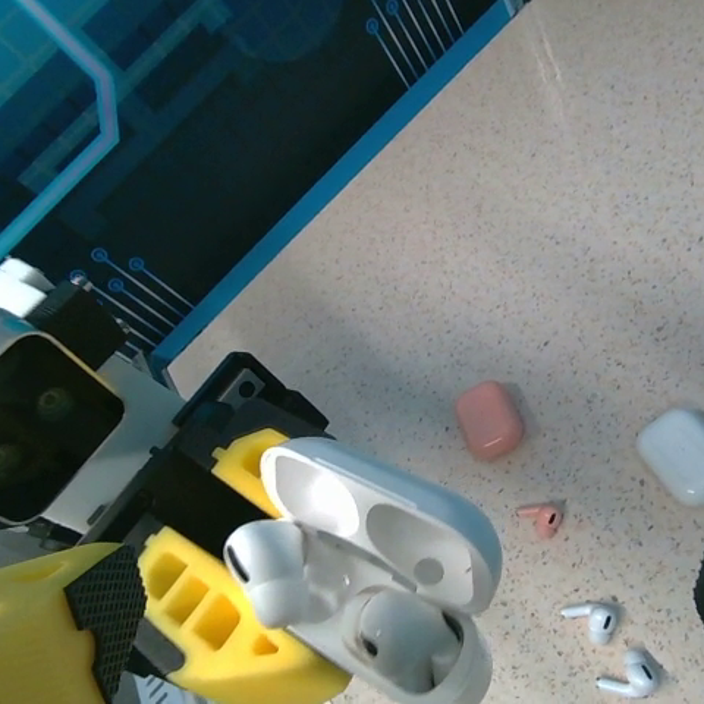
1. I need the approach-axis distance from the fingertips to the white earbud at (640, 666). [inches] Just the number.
5.3
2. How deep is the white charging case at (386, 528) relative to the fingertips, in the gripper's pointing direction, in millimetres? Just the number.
22
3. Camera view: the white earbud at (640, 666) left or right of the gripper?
right
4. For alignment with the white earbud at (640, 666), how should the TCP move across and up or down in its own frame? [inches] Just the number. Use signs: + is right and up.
(4.9, -8.5)
